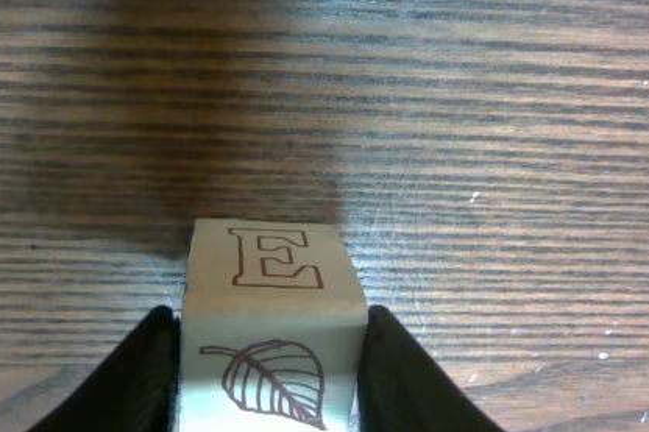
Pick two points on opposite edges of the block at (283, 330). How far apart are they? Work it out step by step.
Actual span ≈ 3.0 cm
Edges: (181, 326), (363, 334)
Span in pixels = √((363 − 181)² + (334 − 326)²) = 182 px
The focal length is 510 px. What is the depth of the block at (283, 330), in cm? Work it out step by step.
Distance from the camera = focal length × actual span / span in pixels = 510 × 3.0 / 182 = 8.4 cm
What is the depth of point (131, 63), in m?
0.10
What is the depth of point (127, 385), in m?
0.07
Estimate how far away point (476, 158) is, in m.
0.11
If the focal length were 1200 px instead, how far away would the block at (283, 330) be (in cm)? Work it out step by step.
Distance from the camera = focal length × actual span / span in pixels = 1200 × 3.0 / 182 = 19.8 cm
